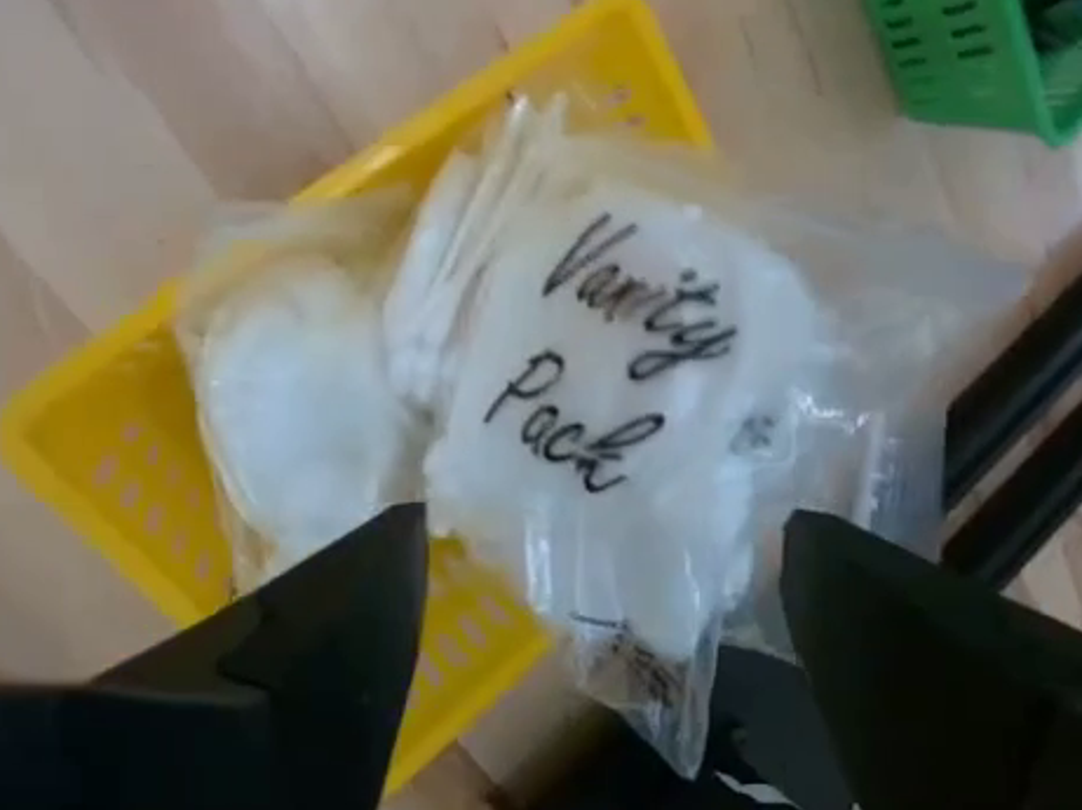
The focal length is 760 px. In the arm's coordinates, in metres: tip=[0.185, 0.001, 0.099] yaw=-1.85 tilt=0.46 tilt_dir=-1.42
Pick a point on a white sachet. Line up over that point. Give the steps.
White sachet: at (616, 388)
Where the gripper would land: (534, 485)
Offset right in the picture: about 0.011 m
Offset up in the picture: about 0.018 m
Picture right, in the arm's axes = (cos(yaw), sin(yaw)) = (cos(-1.85), sin(-1.85)) = (-0.276, -0.961)
Picture up, in the arm's axes = (-sin(yaw), cos(yaw)) = (0.961, -0.276)
Move = offset right * picture right + offset up * picture up = 0.011 * (-0.276, -0.961) + 0.018 * (0.961, -0.276) = (0.014, -0.016) m
New position = tip + move = (0.185, 0.001) + (0.014, -0.016) = (0.199, -0.015) m
Distance to move = sqrt(0.014^2 + (-0.016)^2) = 0.021 m
Lined up before the move (within 0.02 m)? 0.021 >= 0.02, so no
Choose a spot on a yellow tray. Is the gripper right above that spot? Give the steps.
Yellow tray: at (99, 435)
Where the gripper would land: (534, 485)
Offset right in the picture: about -0.070 m
Offset up in the picture: about 0.007 m
Picture right, in the arm's axes = (cos(yaw), sin(yaw)) = (cos(-1.85), sin(-1.85)) = (-0.276, -0.961)
Picture up, in the arm's axes = (-sin(yaw), cos(yaw)) = (0.961, -0.276)
Move = offset right * picture right + offset up * picture up = -0.070 * (-0.276, -0.961) + 0.007 * (0.961, -0.276) = (0.026, 0.065) m
New position = tip + move = (0.185, 0.001) + (0.026, 0.065) = (0.211, 0.066) m
Distance to move = sqrt(0.026^2 + 0.065^2) = 0.070 m
Lined up (within 0.02 m)? 0.070 >= 0.02, so no
